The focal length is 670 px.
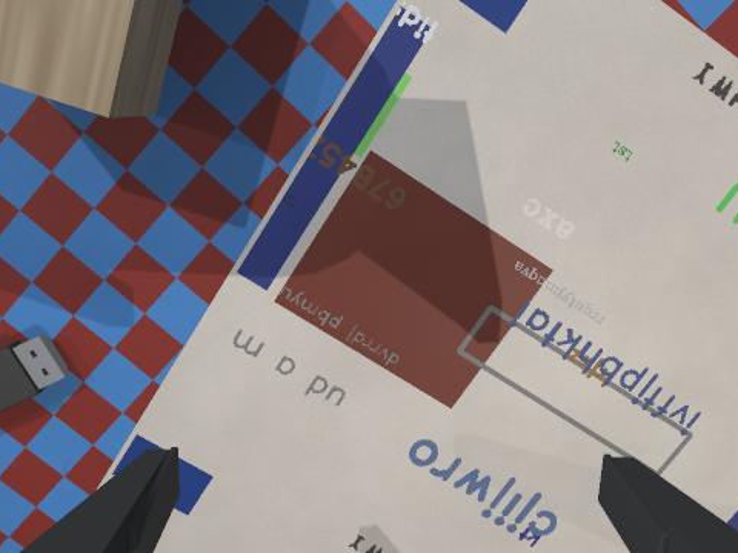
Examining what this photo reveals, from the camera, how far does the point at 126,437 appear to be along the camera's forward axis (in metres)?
0.208

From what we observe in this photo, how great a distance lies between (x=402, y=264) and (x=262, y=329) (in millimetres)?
45

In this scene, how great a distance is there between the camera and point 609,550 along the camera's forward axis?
0.216 meters

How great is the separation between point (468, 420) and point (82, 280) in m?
0.121

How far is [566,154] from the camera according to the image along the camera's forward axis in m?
0.185

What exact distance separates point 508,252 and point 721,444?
92 millimetres

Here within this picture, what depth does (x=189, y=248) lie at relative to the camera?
0.193 meters

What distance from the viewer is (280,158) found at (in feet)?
0.612

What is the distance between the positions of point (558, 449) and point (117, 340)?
0.137 m

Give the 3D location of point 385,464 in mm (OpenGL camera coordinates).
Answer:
(5, -58, -209)

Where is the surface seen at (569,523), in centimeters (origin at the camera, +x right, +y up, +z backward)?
(6.4, -7.9, -21.4)

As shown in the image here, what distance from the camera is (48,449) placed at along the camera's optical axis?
210 mm

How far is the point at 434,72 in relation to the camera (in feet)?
0.590

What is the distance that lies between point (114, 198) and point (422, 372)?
0.101m

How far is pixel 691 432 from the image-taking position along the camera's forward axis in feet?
0.674

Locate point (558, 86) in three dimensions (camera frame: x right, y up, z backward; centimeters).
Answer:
(5.1, 5.1, -18.0)

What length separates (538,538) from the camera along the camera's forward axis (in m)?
0.215
